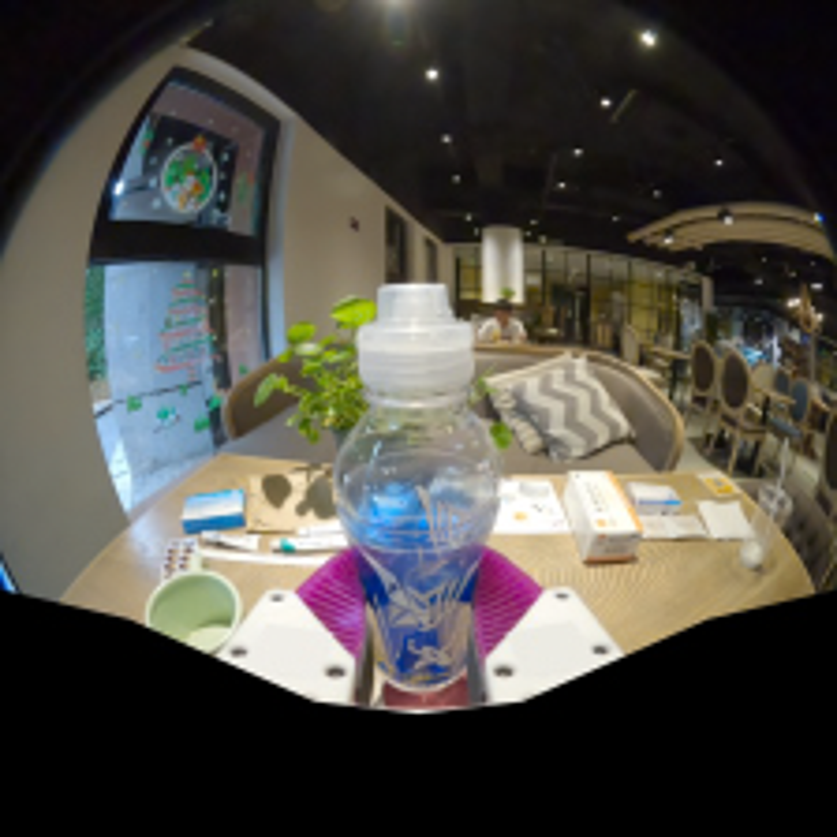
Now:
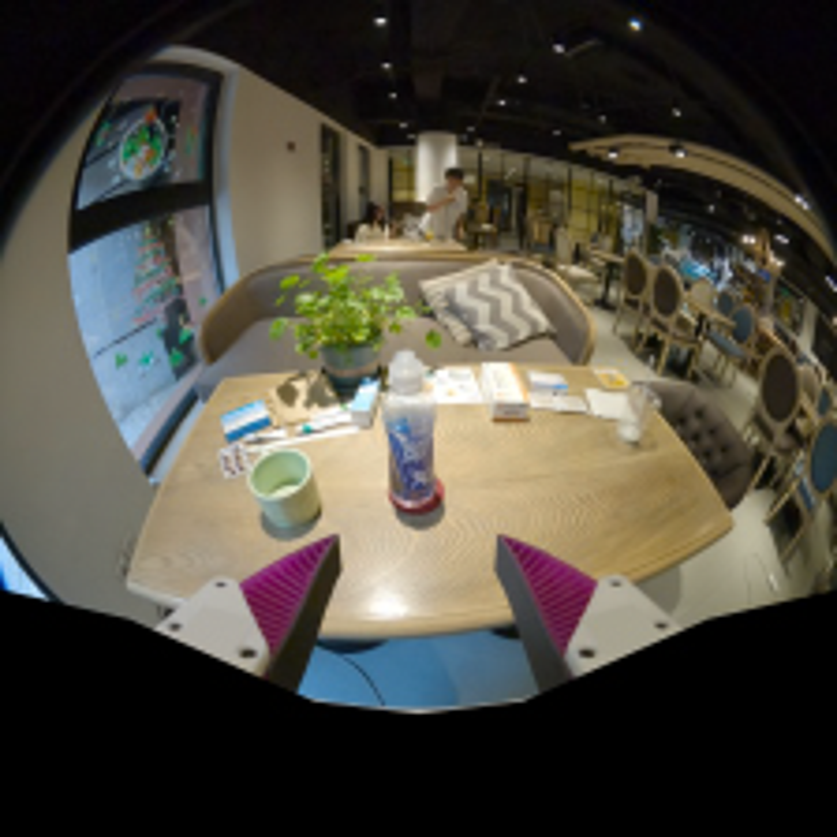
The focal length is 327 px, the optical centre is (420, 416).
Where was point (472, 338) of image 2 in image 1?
[543, 444]
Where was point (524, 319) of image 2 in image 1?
[603, 421]
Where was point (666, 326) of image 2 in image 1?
[736, 420]
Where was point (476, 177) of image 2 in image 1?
[540, 278]
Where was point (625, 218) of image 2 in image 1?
[683, 313]
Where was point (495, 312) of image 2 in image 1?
[570, 412]
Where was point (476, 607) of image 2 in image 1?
out of view
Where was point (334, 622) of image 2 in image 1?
out of view
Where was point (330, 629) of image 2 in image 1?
out of view
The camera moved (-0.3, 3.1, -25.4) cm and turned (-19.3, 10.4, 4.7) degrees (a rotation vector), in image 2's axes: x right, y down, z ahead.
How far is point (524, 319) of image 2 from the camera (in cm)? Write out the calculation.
Match in image 1: (603, 421)
Lens distortion: too large to triangulate
Estimated depth ≈ 141.9 cm
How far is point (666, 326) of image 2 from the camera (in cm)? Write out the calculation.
Match in image 1: (736, 420)
Lens distortion: too large to triangulate
Estimated depth ≈ 208.4 cm
